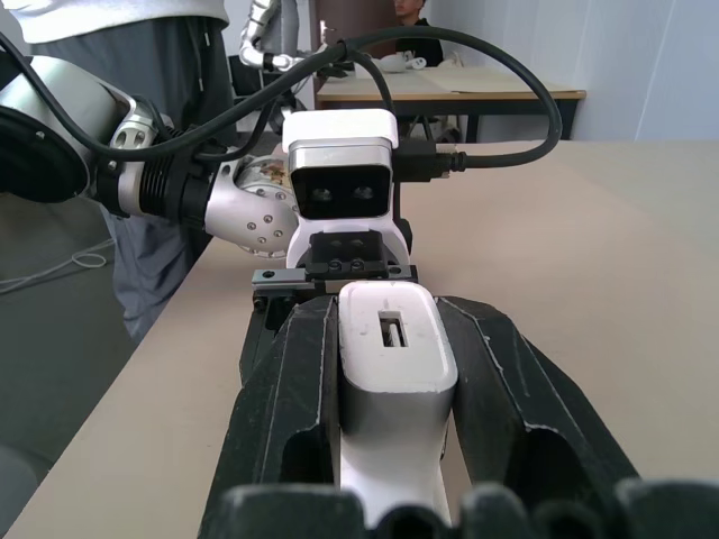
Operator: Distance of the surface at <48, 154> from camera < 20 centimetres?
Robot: no
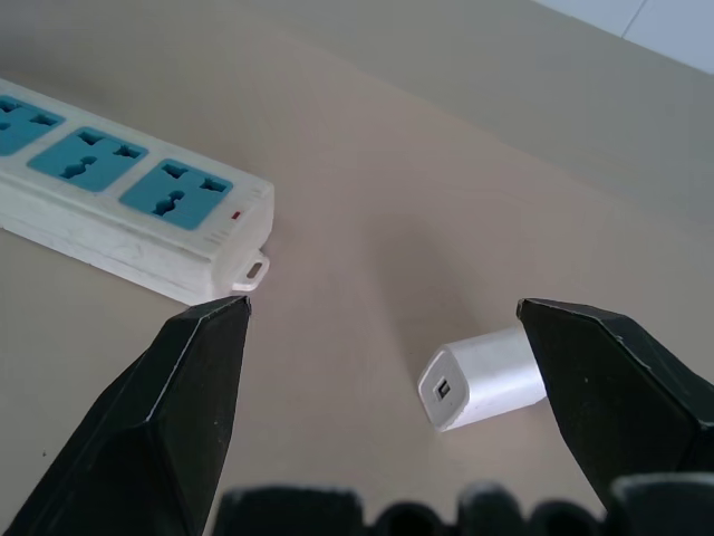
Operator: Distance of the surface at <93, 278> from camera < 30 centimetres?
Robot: yes
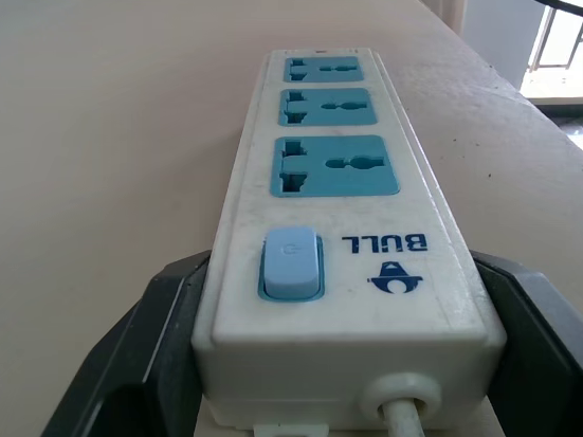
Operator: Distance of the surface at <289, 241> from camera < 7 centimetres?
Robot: no
